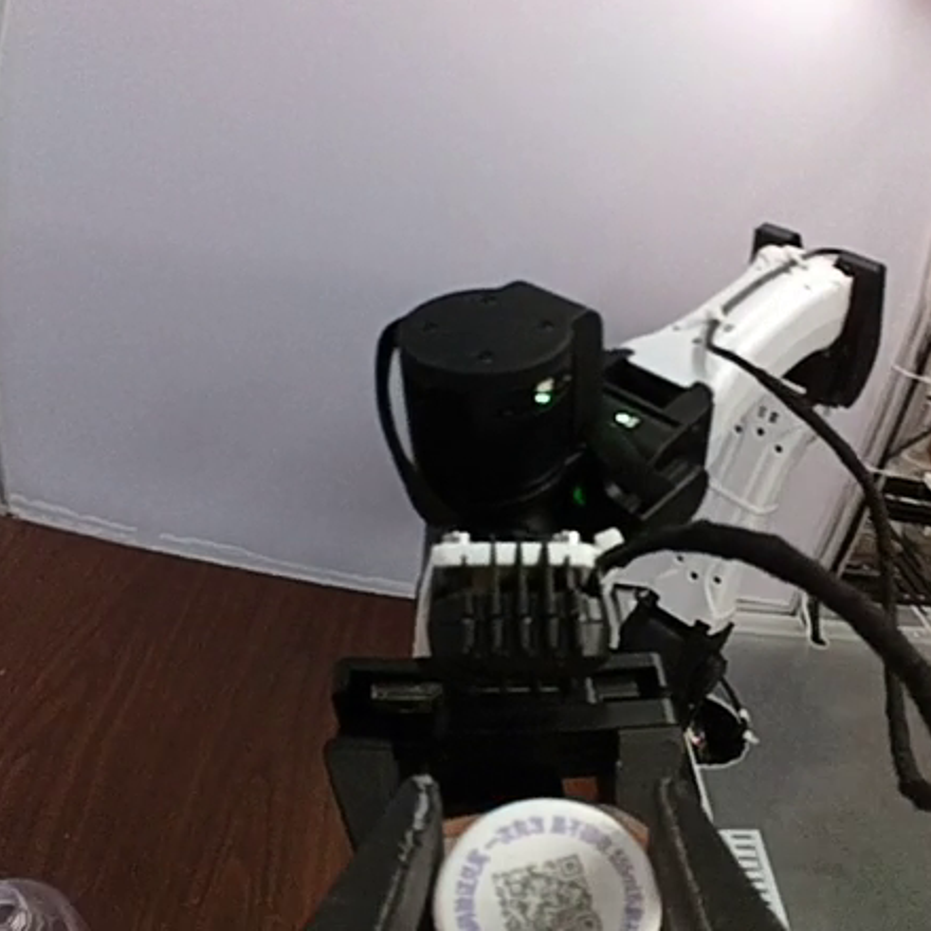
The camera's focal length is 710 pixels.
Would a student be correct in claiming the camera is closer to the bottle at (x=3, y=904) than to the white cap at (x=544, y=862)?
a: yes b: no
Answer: b
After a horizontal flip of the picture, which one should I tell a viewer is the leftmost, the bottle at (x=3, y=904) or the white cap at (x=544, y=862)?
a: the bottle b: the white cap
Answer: b
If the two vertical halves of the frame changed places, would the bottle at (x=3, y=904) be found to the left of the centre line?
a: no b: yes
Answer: a
